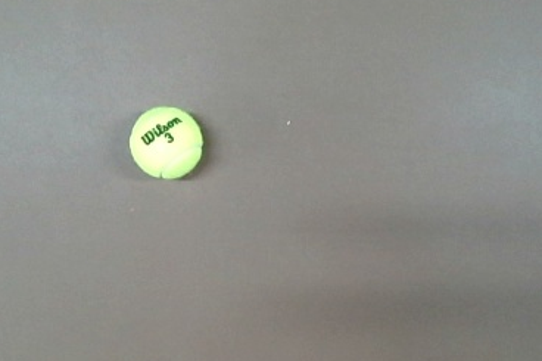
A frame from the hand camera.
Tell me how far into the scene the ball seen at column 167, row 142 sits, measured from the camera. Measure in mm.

524 millimeters.

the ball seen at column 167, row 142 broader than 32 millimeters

Yes.

